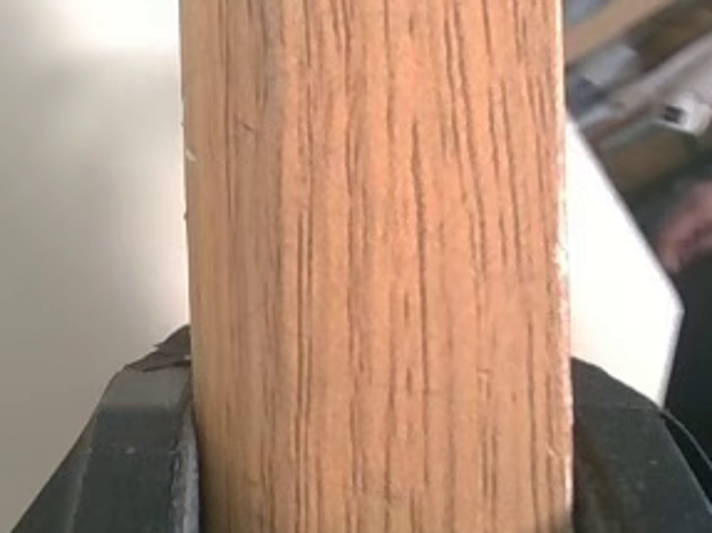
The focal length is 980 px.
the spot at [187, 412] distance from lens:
8 cm
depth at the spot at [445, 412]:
7 cm
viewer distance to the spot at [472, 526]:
7 cm
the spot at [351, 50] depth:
7 cm
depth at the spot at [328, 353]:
7 cm
